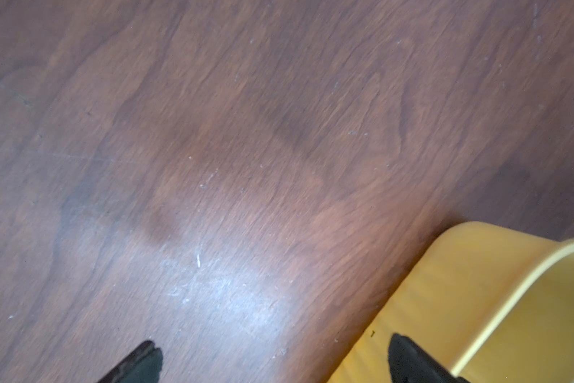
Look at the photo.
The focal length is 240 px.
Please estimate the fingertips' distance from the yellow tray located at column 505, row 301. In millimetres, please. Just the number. 125
